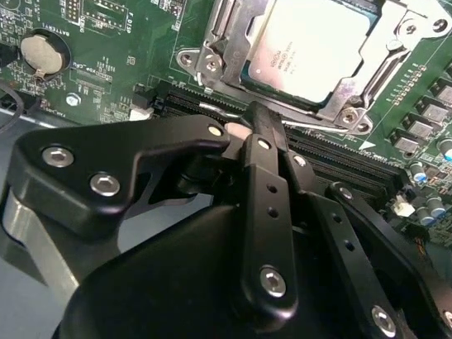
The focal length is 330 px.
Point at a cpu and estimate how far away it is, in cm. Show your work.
Location: (313, 45)
Endpoints: (290, 94), (331, 0)
Span in the image = √((331 − 290)² + (94 − 0)²) = 103 px
Physical span ≈ 4.3 cm
Distance = focal length × physical span / span in the image = 330 × 4.3 / 103 = 13.8 cm
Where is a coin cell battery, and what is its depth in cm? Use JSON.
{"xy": [41, 54], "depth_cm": 15.6}
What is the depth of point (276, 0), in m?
0.128
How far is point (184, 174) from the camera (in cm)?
10.4
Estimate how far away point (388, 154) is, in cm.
17.7
